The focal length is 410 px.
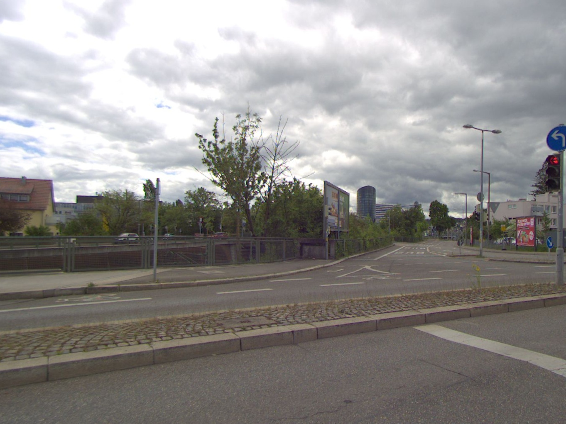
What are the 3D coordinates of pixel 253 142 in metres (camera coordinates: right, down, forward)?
(-1.22, -2.80, 17.40)

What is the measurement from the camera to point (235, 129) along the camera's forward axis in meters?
17.3

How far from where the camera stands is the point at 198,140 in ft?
61.1

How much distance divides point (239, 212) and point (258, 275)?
8.43 meters

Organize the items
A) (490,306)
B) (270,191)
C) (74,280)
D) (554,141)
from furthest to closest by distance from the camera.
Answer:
(270,191) → (74,280) → (554,141) → (490,306)

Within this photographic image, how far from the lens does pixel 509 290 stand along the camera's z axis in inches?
321

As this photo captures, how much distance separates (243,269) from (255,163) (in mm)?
5749

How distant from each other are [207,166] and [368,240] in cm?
2490

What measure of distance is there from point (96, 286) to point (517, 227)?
3999cm

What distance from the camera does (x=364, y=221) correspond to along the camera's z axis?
155 ft

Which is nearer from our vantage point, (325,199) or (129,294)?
(129,294)

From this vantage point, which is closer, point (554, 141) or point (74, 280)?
point (554, 141)

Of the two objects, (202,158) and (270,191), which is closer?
(202,158)

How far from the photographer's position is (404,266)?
16356 mm

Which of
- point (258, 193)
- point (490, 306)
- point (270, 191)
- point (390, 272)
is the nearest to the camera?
point (490, 306)

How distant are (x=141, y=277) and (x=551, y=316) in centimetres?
1000

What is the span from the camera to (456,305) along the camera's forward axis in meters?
6.84

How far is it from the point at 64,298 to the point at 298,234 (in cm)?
1461

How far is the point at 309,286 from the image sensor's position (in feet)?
35.0

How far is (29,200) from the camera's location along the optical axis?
2618 inches

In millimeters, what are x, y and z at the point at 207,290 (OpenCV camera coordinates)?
(-1839, 1864, 10132)

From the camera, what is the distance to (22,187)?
67.2 m

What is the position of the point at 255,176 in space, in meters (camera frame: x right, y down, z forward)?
(-1.18, -1.50, 17.97)
